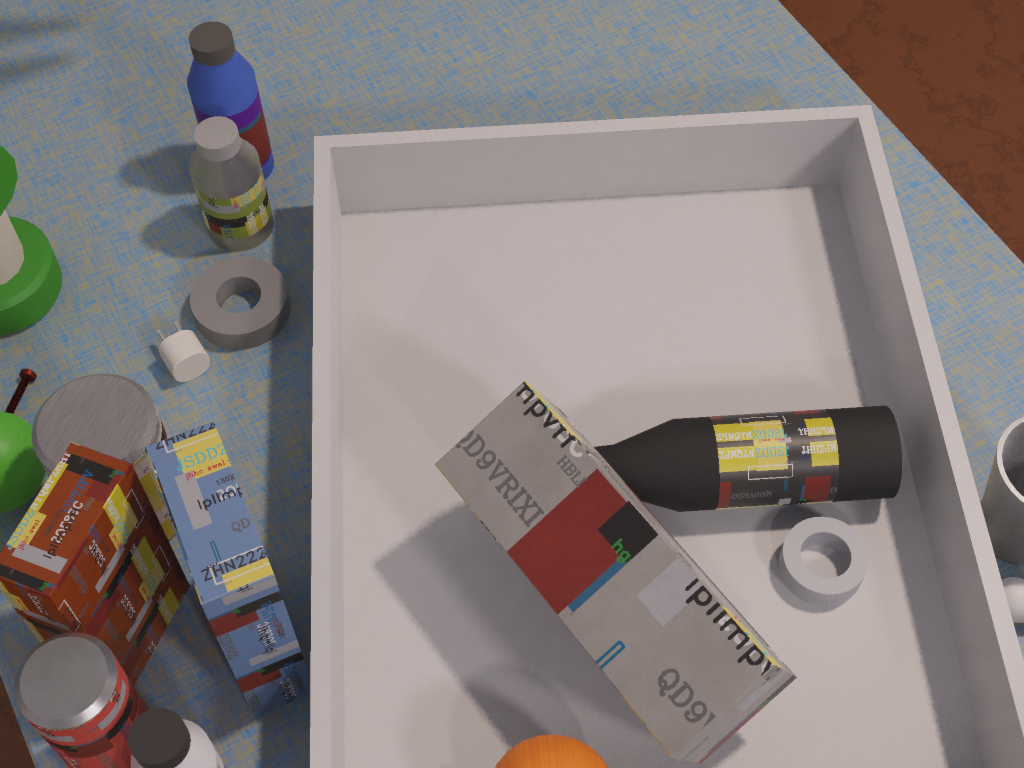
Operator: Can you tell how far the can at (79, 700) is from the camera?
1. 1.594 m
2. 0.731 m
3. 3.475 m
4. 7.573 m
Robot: 2
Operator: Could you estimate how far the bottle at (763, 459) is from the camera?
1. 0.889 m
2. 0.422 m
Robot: 1
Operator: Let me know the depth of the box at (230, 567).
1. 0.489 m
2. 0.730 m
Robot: 2
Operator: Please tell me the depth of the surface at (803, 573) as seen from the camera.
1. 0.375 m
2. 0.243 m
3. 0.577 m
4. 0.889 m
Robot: 4
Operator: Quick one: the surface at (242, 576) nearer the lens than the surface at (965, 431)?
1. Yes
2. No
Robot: 1
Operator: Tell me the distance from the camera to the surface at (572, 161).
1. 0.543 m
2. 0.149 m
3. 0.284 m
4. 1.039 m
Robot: 4
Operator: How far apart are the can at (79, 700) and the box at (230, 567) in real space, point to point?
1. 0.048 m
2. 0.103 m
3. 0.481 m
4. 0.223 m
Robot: 2
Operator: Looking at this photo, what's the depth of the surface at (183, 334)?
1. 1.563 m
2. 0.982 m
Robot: 2
